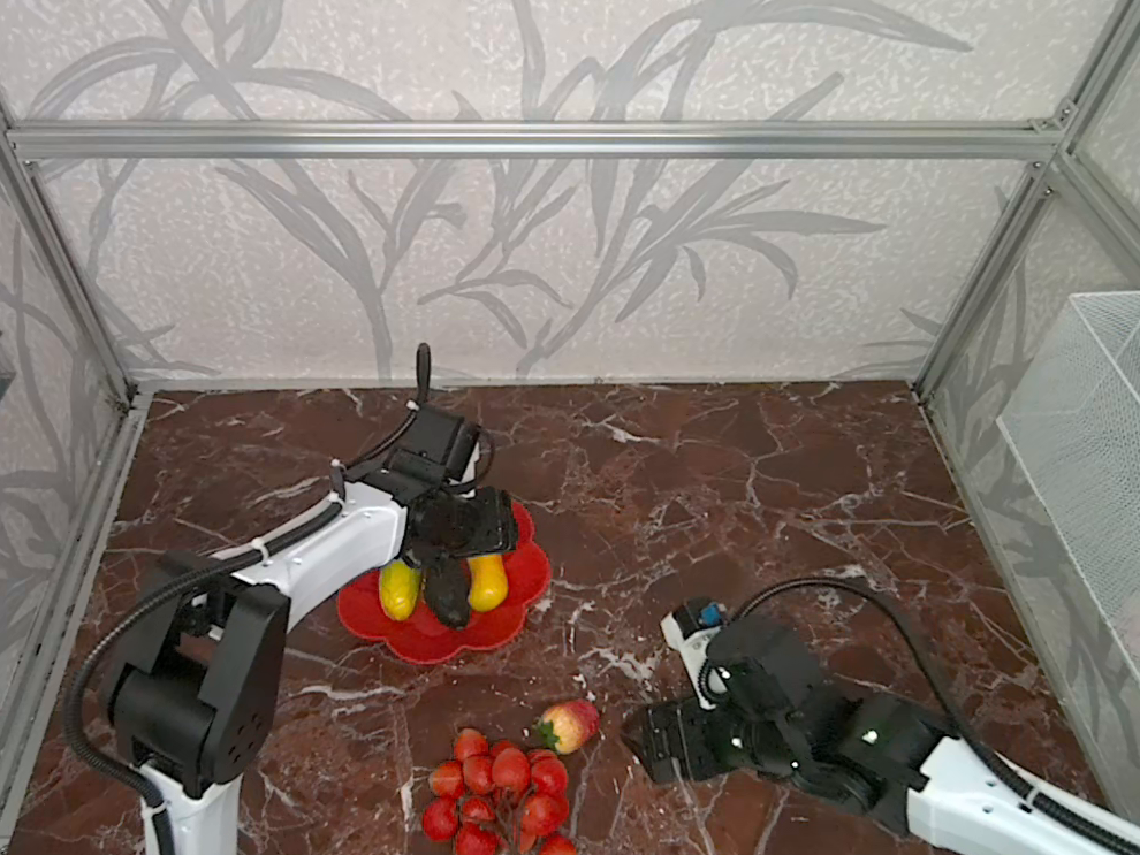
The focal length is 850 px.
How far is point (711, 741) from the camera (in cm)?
71.6
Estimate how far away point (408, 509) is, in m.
0.702
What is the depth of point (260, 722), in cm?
54.9
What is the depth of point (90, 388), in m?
1.205
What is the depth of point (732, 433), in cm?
119.3
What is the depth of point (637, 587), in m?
1.032
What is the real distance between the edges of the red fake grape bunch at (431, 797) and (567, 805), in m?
0.142
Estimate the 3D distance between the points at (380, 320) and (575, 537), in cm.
41.4
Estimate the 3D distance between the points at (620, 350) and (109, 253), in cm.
70.4
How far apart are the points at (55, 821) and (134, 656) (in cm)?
45.5
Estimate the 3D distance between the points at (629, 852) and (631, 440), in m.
0.539
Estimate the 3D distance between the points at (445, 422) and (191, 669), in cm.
32.4
